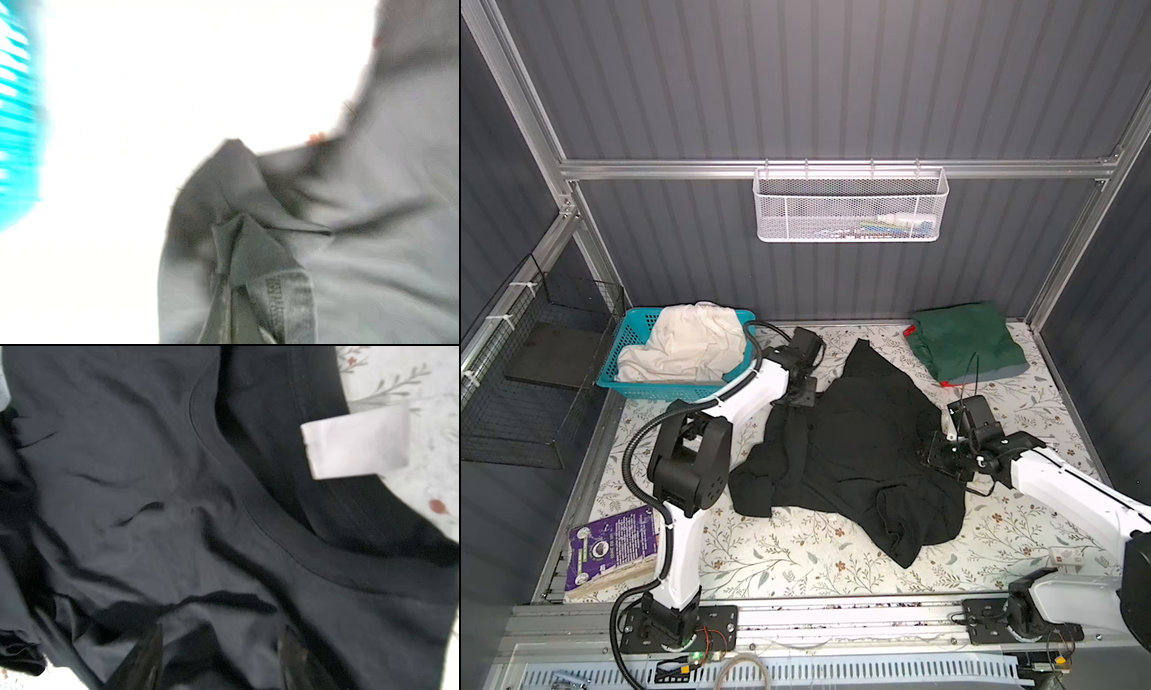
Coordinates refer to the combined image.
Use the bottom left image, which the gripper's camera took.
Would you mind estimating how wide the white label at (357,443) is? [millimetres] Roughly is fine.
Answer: About 33mm across.
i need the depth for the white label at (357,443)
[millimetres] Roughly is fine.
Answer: Maybe 125mm.
